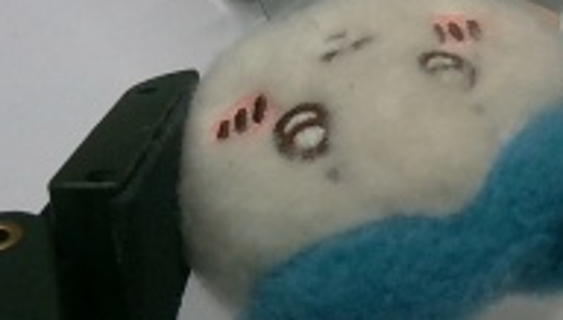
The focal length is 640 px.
camera range to point (171,63) (cm):
18.2
less depth (point (183,27) vs point (280,80)):
point (280,80)
sensor-to-small felt toy at (388,180) distance (cm):
6.9
camera-to-point (13,242) distance (cm):
7.2
range to point (309,221) (cm):
7.1
